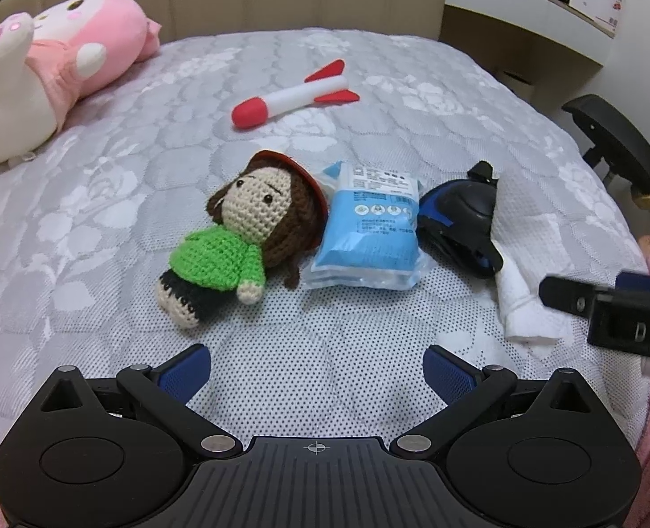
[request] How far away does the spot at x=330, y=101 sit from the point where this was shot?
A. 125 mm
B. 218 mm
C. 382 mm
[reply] C.
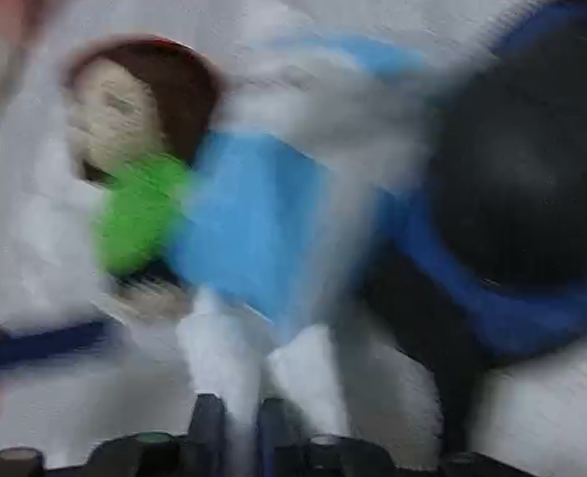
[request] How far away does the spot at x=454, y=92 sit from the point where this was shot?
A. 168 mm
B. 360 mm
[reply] A.
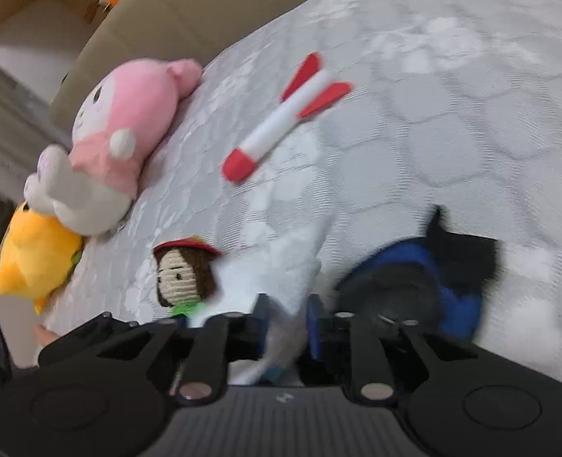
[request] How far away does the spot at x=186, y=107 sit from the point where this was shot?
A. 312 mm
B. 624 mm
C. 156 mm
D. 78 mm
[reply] B.
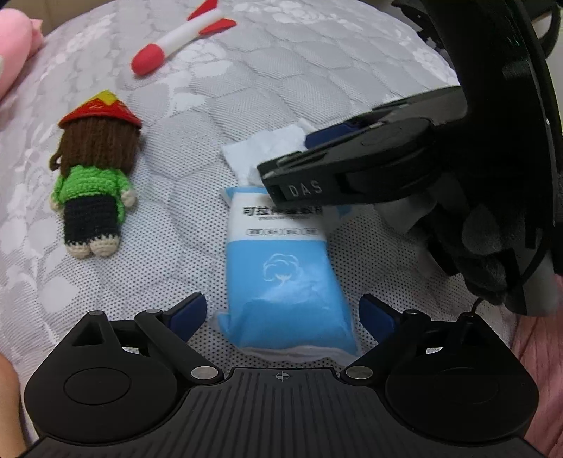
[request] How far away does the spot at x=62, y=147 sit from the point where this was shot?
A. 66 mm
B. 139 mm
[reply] B.
